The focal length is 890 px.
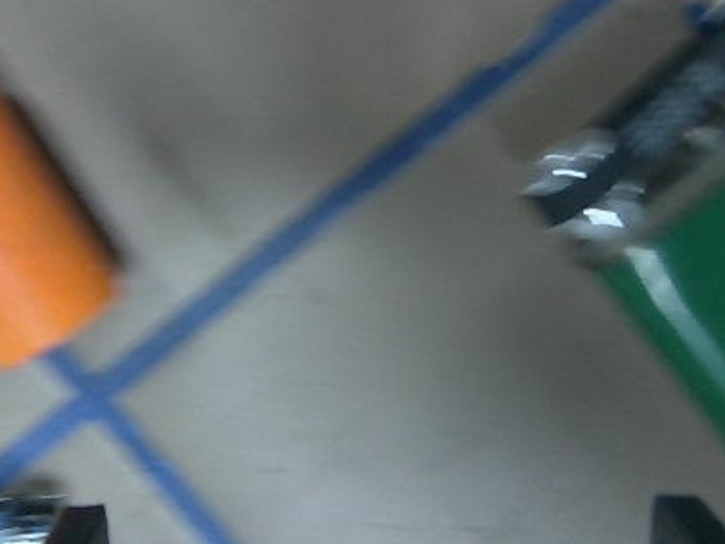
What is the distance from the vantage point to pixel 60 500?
30.7cm

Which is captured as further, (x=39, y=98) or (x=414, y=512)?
(x=414, y=512)

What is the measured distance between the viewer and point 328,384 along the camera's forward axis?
30.7 cm

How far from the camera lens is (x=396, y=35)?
28.7 centimetres

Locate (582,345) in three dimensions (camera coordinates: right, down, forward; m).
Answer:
(0.075, 0.025, 0.311)

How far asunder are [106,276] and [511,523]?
165 millimetres

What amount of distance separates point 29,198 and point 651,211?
173 mm

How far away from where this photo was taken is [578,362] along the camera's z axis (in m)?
0.312

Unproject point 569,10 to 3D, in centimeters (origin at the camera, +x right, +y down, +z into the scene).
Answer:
(6.8, -8.6, 29.0)

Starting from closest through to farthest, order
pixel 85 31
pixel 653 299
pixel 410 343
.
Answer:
1. pixel 653 299
2. pixel 85 31
3. pixel 410 343

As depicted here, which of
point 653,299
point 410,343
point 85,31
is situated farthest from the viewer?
point 410,343

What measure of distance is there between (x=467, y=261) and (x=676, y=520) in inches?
6.57

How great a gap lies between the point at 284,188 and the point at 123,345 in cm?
7.6

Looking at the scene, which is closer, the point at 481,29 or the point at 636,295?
the point at 636,295

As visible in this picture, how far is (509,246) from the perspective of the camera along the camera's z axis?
0.993ft

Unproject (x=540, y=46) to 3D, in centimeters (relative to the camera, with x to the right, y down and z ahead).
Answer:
(5.8, -7.4, 29.1)

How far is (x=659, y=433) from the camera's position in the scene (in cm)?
31.9

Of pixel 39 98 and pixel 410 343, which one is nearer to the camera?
pixel 39 98

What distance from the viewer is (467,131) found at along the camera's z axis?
29.4 centimetres

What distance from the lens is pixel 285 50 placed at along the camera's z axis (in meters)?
0.285

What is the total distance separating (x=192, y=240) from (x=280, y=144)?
1.72 inches

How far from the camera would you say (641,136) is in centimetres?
23.2

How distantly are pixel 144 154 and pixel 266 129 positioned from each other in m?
0.041
